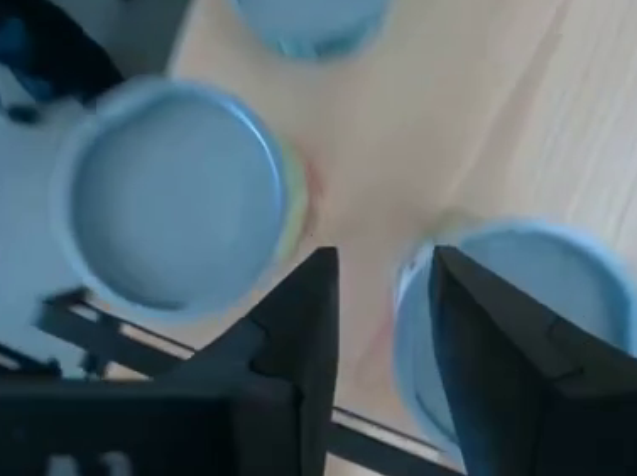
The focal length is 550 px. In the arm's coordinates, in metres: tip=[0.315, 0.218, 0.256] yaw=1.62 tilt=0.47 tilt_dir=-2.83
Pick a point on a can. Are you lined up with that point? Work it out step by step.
Can: at (181, 200)
Where the gripper would land: (394, 254)
Gap right in the image ≈ -0.057 m
Gap up in the image ≈ 0.017 m
Image right, in the arm's axes = (cos(yaw), sin(yaw)) = (cos(1.62), sin(1.62)) = (-0.049, 0.999)
Image up, in the arm's axes = (-sin(yaw), cos(yaw)) = (-0.999, -0.049)
Move = gap right · image right + gap up · image up = -0.057 · (-0.049, 0.999) + 0.017 · (-0.999, -0.049) = (-0.014, -0.058) m
New position = tip + move = (0.315, 0.218) + (-0.014, -0.058) = (0.301, 0.160) m
Length of the move = √((-0.014)² + (-0.058)²) = 0.060 m
Lined up (within 0.02 m)? 0.060 ≥ 0.02, so no
